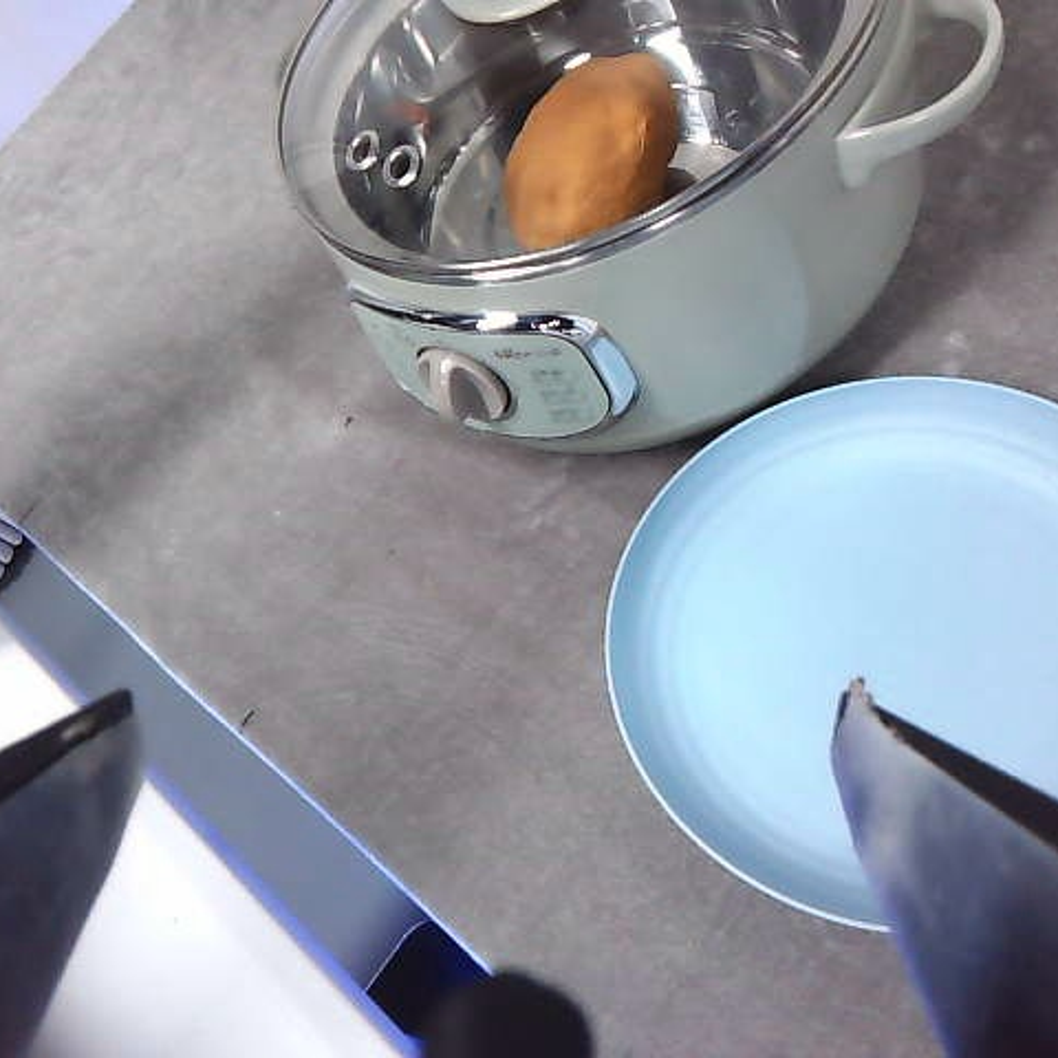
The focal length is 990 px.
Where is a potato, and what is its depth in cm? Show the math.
Pixel: (589, 144)
Endpoints: (502, 173), (676, 124)
Apparent size = √((676 − 502)² + (173 − 124)²) = 181 px
Real size ≈ 7.3 cm
Distance = focal length × real size ÷ apparent size = 990 × 7.3 ÷ 181 = 39.9 cm
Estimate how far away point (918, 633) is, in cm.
36.0
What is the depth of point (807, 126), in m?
0.316
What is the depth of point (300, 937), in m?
0.406
